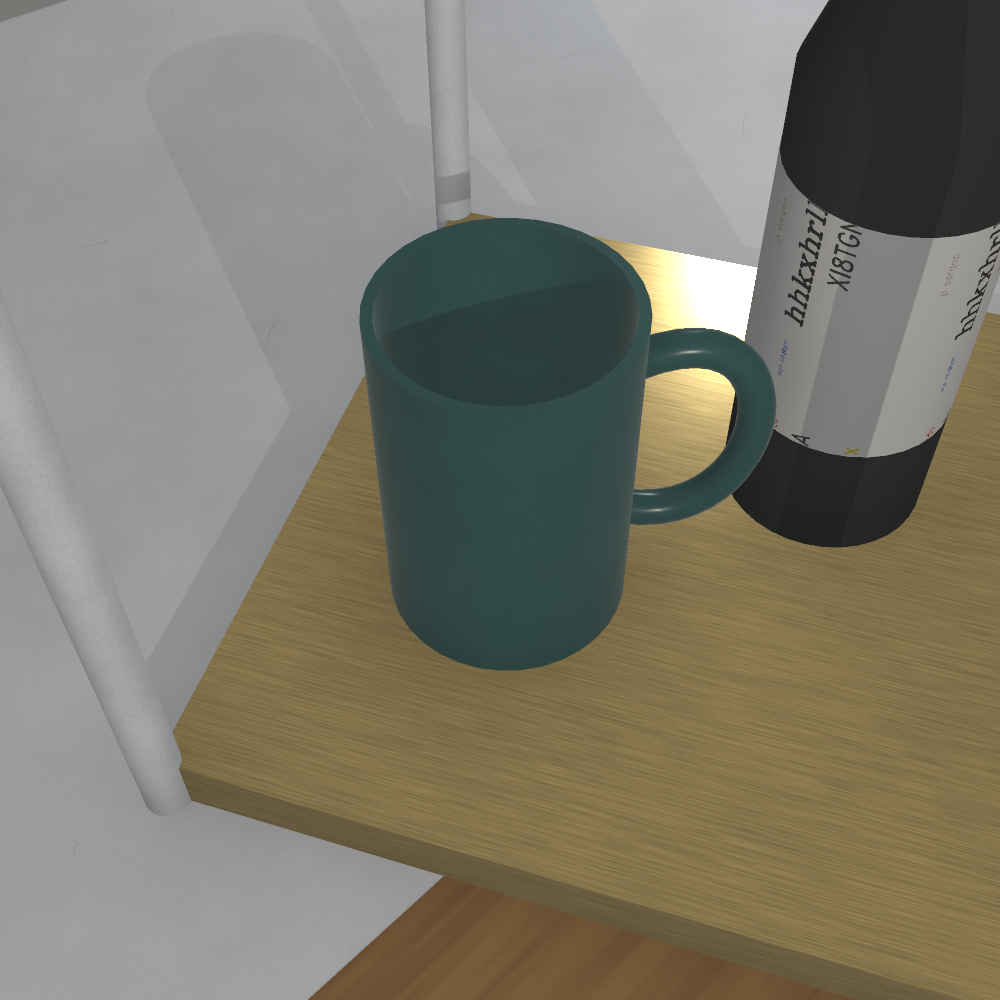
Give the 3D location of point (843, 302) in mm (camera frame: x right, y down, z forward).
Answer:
(84, -48, 323)

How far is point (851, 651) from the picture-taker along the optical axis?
0.37 m

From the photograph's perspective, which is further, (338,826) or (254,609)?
(254,609)

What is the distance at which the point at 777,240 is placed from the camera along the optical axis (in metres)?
0.33

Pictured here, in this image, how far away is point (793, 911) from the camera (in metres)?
0.32

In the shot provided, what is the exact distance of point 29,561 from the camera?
413mm

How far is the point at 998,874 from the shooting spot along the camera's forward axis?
1.069 feet

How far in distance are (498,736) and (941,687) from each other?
121mm

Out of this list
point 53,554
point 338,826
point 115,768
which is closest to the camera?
point 53,554

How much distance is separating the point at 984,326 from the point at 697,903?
235 mm

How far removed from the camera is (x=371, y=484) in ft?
1.34

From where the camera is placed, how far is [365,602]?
0.38 metres

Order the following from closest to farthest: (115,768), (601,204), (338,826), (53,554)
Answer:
(53,554), (338,826), (115,768), (601,204)

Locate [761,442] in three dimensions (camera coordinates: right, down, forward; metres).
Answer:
(0.069, -0.015, 0.348)

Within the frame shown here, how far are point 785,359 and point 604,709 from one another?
0.10 meters

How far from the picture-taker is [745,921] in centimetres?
31.9

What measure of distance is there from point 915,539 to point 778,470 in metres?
0.05

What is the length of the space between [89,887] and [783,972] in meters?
0.18

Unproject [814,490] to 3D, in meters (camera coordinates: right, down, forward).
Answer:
(0.089, -0.003, 0.374)

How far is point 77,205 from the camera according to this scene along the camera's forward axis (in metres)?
0.53

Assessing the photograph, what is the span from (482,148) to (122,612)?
31.5 cm

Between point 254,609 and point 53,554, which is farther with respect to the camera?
point 254,609
